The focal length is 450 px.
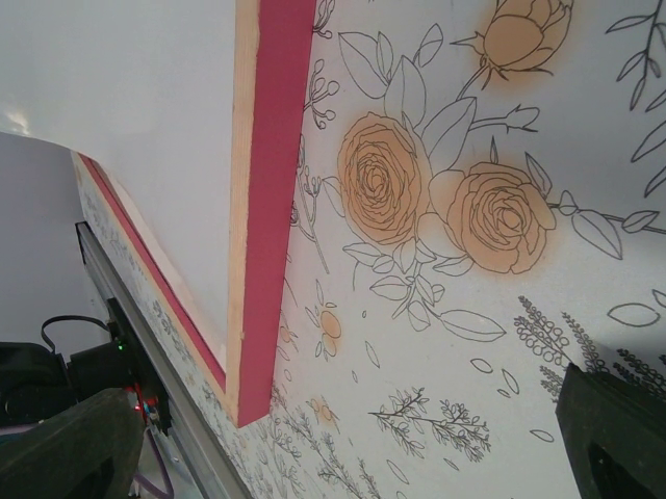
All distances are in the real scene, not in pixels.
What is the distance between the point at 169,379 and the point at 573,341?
0.412 metres

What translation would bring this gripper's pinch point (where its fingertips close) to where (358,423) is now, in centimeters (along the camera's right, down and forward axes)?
(0.6, 3.4, 8.1)

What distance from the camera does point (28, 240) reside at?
69.3 cm

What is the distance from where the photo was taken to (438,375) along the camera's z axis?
0.132m

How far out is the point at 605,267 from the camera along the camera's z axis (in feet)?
0.283

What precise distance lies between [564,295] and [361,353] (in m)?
0.083

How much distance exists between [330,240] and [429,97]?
6.6 cm

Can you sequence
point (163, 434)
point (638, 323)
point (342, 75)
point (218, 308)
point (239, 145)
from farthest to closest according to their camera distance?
point (163, 434), point (218, 308), point (239, 145), point (342, 75), point (638, 323)

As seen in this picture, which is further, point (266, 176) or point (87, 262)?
point (87, 262)

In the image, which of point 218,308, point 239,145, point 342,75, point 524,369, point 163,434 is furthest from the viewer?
point 163,434

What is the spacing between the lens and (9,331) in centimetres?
73.7

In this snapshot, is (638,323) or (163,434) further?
(163,434)

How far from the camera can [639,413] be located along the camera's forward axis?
0.071m

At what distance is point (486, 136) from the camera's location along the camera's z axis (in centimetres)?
10.1

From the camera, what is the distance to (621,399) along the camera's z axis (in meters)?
0.076

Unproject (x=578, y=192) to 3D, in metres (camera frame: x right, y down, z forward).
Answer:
(0.049, -0.011, 0.087)

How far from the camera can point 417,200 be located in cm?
12.2

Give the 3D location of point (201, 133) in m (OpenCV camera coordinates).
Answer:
(-0.061, -0.054, 0.209)

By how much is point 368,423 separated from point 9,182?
0.689 m

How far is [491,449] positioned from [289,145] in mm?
116

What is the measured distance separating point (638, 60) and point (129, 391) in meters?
0.546

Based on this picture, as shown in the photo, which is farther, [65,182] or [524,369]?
[65,182]

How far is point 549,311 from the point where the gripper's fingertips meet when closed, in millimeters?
49

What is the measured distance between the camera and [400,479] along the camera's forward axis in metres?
0.162

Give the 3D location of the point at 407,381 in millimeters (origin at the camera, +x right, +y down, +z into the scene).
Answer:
(24, 43, 144)

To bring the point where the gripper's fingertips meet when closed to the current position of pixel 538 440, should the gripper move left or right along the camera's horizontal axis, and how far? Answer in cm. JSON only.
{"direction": "right", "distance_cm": 4.7}

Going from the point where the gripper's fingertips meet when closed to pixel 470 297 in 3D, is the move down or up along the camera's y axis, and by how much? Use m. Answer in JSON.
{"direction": "up", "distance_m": 0.022}
